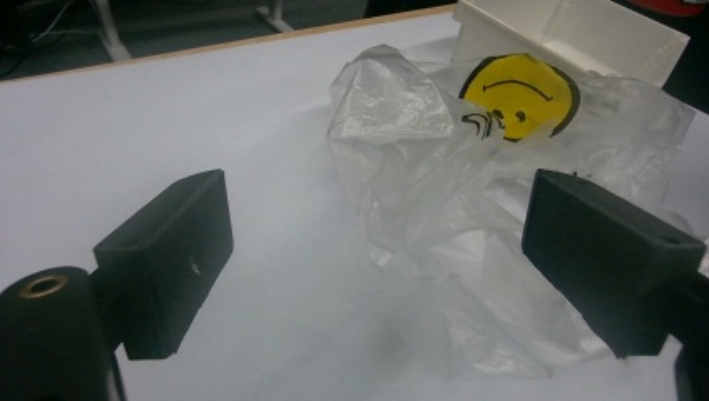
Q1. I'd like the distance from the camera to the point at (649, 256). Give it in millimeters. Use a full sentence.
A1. Along the camera's viewing axis, the point at (649, 256) is 66 millimeters out.

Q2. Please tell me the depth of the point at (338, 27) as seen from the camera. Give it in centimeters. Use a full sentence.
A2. The point at (338, 27) sits 51.3 centimeters from the camera.

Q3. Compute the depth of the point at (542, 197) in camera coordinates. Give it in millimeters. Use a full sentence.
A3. Looking through the camera, the point at (542, 197) is about 93 millimeters away.

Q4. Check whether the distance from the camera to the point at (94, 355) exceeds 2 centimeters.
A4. Yes.

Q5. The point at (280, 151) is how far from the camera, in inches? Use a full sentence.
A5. Relative to the camera, the point at (280, 151) sits at a depth of 12.5 inches.

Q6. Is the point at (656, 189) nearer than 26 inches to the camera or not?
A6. Yes.

